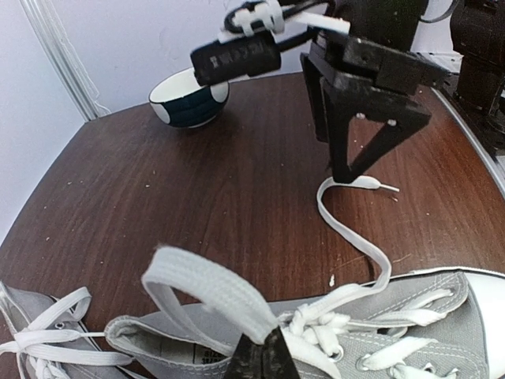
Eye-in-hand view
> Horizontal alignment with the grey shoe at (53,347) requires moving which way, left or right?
left
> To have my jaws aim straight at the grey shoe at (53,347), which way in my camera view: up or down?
down
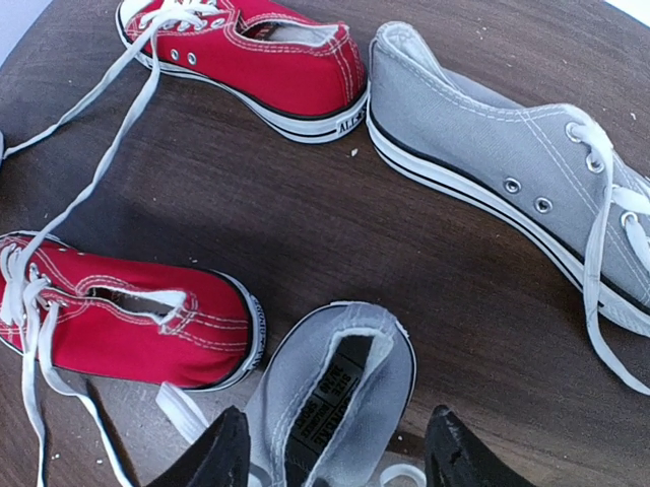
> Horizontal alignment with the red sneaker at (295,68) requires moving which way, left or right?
left
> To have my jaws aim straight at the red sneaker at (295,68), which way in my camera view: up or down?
up
